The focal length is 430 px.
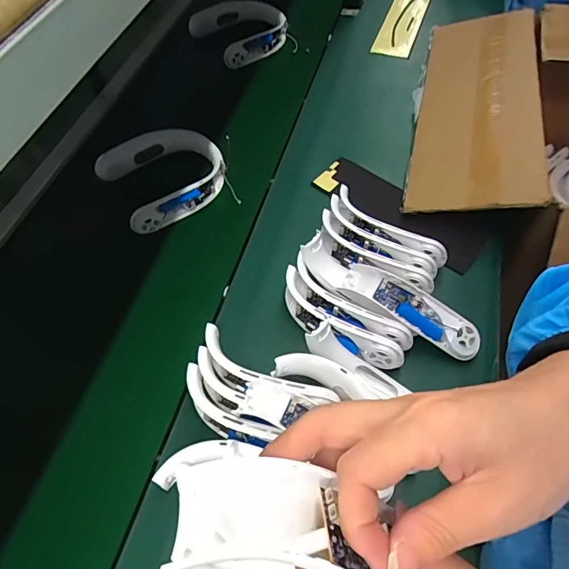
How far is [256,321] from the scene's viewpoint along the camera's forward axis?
698 millimetres

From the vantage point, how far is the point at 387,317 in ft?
1.82

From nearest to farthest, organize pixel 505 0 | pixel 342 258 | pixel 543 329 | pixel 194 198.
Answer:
pixel 543 329, pixel 342 258, pixel 194 198, pixel 505 0

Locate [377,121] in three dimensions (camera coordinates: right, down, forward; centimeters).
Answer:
(18.6, -32.4, 84.7)

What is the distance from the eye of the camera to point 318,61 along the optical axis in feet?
3.16

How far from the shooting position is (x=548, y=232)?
0.64 m

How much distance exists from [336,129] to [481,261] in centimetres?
39.9

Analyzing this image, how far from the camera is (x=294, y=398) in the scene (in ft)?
1.55

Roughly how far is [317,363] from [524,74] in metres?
0.75

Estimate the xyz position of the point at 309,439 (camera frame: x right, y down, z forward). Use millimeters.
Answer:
(11, 69, 189)

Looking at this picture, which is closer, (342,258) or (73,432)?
(342,258)

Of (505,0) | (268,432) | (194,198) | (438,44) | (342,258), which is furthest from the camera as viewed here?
(505,0)

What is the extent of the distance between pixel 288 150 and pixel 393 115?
0.22m

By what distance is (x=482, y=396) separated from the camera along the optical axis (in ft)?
0.58

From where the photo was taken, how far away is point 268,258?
73.8 cm

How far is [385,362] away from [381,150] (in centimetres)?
48.9

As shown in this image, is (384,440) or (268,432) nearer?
(384,440)

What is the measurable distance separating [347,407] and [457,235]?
567 millimetres

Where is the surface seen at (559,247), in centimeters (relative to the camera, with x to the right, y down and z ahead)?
(39.6, -5.3, 61.2)

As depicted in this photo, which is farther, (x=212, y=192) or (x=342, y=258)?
(x=212, y=192)

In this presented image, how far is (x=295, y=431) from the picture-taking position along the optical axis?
19.2cm

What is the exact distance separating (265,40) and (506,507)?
1.02 meters

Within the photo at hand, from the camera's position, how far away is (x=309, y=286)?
0.59 meters
